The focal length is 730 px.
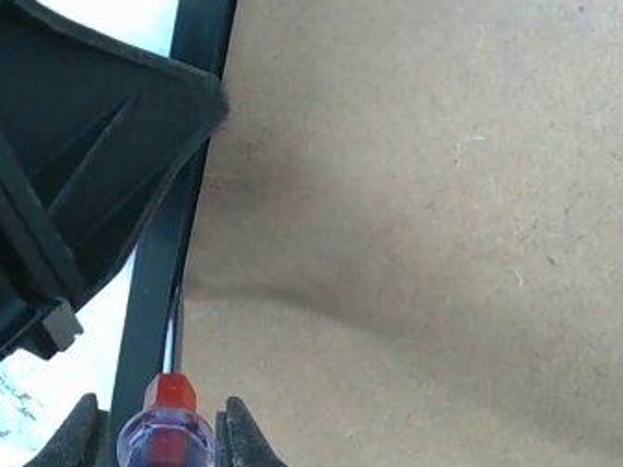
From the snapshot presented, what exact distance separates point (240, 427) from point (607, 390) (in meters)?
0.109

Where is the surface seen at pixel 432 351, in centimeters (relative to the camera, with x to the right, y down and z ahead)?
(3.3, 3.2, 20.2)

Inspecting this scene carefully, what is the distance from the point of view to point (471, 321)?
19.7cm

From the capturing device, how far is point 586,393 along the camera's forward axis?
19.0 cm

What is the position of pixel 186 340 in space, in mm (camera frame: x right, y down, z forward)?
(-40, 34, 229)

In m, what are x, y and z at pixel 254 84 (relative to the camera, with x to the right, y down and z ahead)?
(-0.016, -0.041, 0.209)

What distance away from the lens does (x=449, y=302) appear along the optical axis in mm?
198

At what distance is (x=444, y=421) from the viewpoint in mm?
204

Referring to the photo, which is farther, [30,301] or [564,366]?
[564,366]

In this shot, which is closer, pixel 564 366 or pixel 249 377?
pixel 564 366

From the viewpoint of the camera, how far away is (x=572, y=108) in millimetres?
182

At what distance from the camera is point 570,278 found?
18.8cm

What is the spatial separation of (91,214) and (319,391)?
0.291 feet

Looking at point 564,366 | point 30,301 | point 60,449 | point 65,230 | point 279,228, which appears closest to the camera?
point 60,449

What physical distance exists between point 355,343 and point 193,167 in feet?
0.228

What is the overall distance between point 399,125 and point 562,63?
39mm

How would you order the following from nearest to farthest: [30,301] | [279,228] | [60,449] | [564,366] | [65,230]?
[60,449] < [30,301] < [65,230] < [564,366] < [279,228]

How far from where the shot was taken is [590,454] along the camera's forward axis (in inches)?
7.57

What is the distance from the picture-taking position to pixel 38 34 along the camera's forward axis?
5.83 inches

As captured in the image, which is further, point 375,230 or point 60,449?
point 375,230

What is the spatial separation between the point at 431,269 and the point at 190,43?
9.2 centimetres

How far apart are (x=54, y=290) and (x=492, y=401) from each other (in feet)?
0.391

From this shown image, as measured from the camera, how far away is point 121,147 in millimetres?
174
